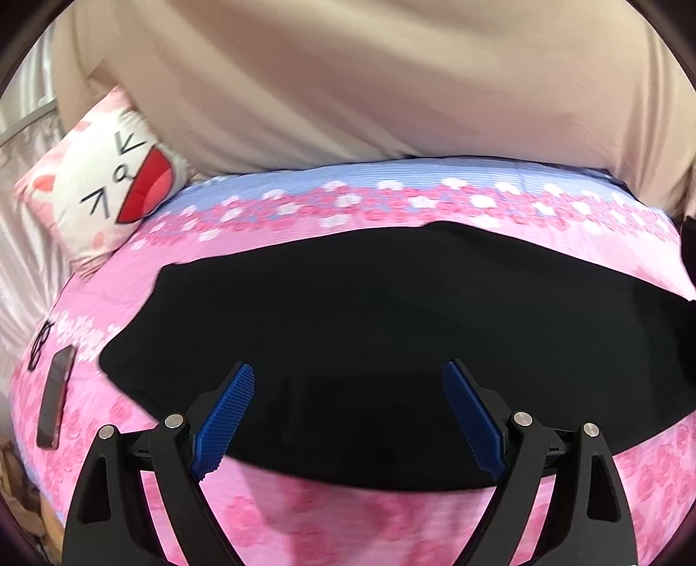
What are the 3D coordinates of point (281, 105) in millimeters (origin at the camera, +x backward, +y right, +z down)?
(-351, -110, -303)

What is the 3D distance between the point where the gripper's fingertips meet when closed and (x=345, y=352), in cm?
6.6

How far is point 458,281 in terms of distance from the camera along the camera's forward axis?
0.227 meters

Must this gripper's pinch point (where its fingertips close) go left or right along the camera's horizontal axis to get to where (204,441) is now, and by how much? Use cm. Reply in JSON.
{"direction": "left", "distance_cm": 4.4}

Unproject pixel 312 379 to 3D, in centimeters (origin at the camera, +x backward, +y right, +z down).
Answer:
(-18.4, -2.6, 6.2)

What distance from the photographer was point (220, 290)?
26.2 cm

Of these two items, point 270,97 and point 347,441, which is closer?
point 347,441

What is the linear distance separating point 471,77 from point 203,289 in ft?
1.401

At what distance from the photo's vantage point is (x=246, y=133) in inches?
15.80

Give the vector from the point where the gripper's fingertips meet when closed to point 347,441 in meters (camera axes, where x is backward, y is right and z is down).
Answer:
(-0.019, -0.001, 0.057)

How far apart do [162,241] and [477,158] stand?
1.890 ft

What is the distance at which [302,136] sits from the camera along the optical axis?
40.4cm

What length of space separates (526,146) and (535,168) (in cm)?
6.8

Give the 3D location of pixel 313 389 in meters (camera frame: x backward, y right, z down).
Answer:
(-0.178, -0.025, 0.067)

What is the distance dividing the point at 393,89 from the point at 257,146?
0.269 meters

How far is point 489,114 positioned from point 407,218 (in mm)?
218

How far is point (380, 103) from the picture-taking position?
12.61 inches

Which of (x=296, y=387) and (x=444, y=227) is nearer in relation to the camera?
(x=296, y=387)

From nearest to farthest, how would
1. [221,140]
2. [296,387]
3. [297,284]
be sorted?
[296,387] < [297,284] < [221,140]

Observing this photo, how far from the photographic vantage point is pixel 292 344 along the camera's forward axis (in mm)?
207

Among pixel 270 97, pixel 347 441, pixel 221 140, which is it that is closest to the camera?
pixel 347 441

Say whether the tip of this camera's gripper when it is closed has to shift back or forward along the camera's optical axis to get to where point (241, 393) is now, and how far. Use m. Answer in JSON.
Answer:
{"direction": "back", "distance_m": 0.029}

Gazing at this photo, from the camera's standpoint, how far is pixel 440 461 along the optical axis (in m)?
0.131

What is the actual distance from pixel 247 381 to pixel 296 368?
84 mm

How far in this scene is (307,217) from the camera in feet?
1.135

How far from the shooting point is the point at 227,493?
4.99 inches

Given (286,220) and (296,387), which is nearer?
(296,387)
